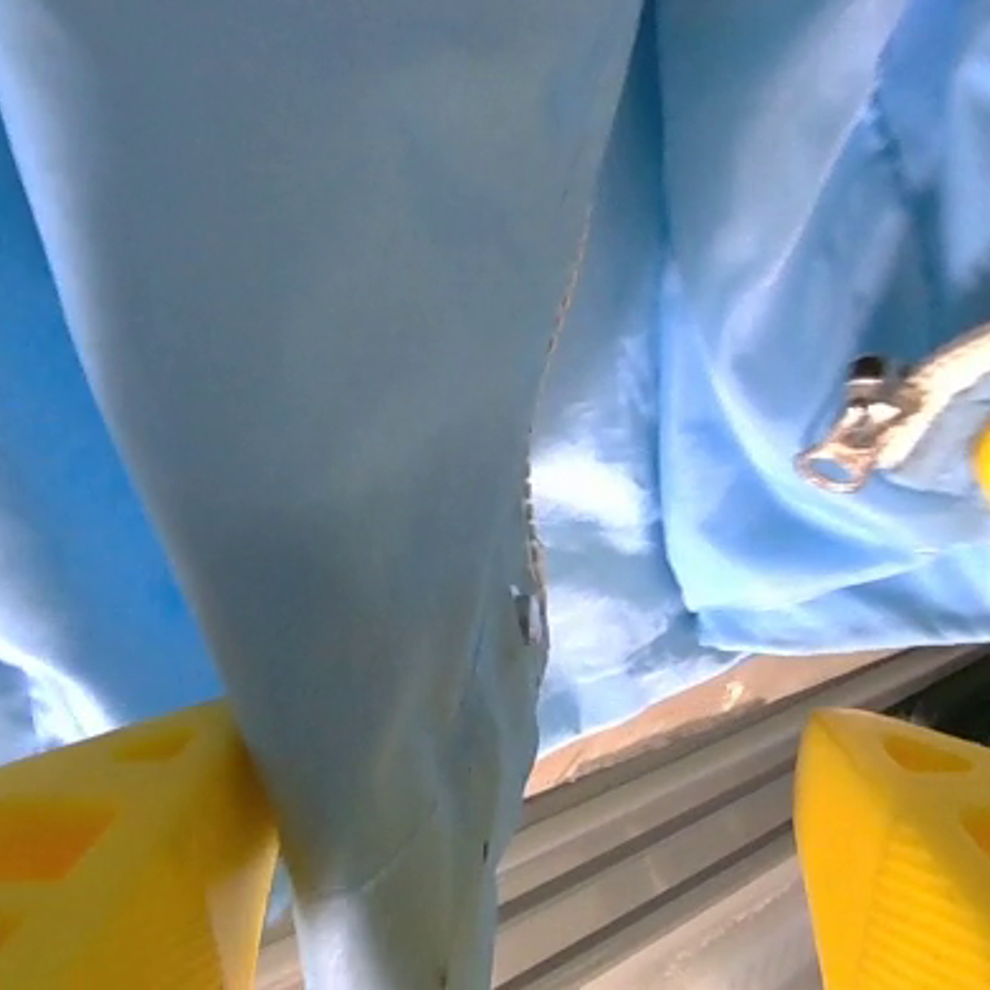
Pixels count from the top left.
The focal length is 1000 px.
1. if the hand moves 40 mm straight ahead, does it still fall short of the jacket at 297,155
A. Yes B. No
B
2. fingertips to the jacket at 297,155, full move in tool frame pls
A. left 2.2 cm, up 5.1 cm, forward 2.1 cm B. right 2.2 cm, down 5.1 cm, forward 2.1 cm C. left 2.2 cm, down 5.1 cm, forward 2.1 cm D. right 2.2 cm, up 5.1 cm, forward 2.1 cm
A
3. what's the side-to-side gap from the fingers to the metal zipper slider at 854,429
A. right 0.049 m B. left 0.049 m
A
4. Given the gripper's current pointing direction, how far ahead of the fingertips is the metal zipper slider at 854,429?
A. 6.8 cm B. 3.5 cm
A
